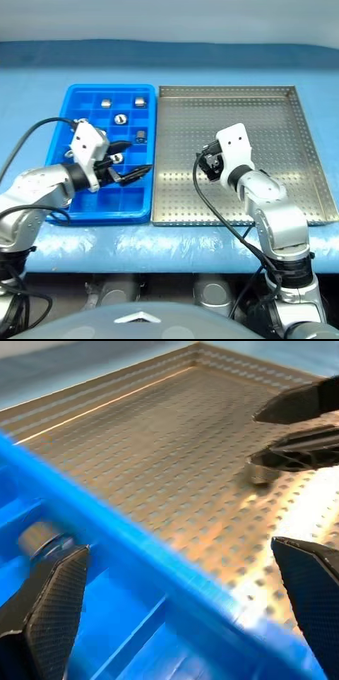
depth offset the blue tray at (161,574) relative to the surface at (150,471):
-18.3 cm
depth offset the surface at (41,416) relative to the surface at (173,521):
11.0 cm
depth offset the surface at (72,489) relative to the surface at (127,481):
-14.1 cm
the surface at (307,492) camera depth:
33.2 cm
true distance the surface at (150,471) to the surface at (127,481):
3.1 cm
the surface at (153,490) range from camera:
31.3 cm
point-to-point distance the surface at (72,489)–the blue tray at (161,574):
8.2 cm
